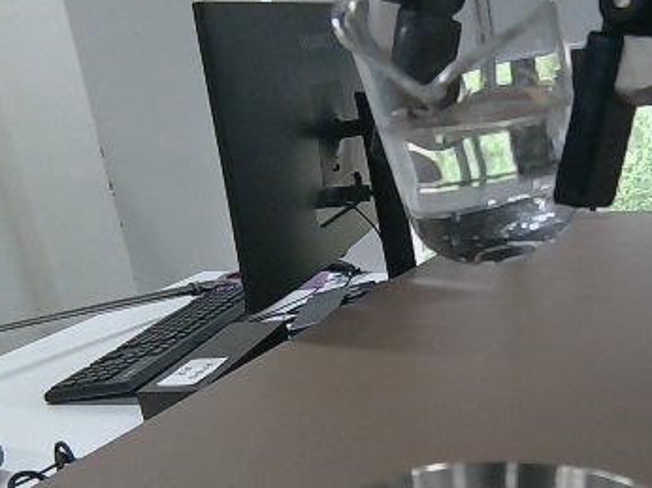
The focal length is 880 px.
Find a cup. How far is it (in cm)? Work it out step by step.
Location: (451, 31)
Opposite edges: (368, 98), (571, 88)
Size in the image = √((571 − 368)² + (98 − 88)²) = 203 px
Physical size ≈ 4.3 cm
Distance from the camera = focal length × physical size / size in the image = 880 × 4.3 / 203 = 18.6 cm
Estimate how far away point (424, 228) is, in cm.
20.9
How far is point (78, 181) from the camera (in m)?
2.31
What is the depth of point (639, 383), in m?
0.70
